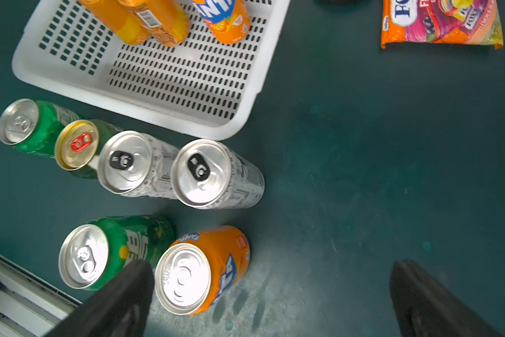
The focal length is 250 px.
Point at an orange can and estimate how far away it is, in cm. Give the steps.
Position in the image: (203, 263)
Edge pixels: (175, 240), (224, 292)
Apparent size = √((224 - 175)² + (292 - 240)²) = 71 px
Actual size ≈ 6.5 cm
Distance from the camera = focal length · actual size / apparent size = 250 · 6.5 / 71 = 22.9 cm
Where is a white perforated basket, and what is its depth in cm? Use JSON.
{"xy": [189, 88], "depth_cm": 40.9}
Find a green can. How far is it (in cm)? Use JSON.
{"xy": [112, 241], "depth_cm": 24.8}
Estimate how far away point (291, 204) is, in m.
0.34
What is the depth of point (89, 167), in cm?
28.0
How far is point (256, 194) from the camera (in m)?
0.31
